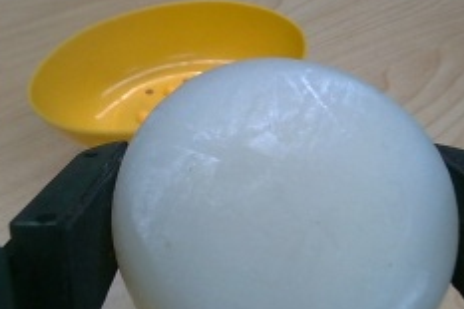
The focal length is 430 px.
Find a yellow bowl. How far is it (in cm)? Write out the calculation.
Pixel: (100, 84)
Opposite edges: (40, 115), (265, 9)
Size in pixels = sqrt((265 - 40)^2 + (115 - 9)^2) = 249 px
Physical size ≈ 11.9 cm
Distance = focal length * physical size / size in pixels = 430 * 11.9 / 249 = 20.6 cm
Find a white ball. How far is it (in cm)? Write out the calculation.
Pixel: (287, 228)
Opposite edges: (114, 222), (457, 222)
Size in pixels = 457 - 114 = 343 px
Physical size ≈ 6.1 cm
Distance = focal length * physical size / size in pixels = 430 * 6.1 / 343 = 7.6 cm
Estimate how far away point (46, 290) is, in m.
0.067
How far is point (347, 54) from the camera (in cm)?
29.0
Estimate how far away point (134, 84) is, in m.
0.219
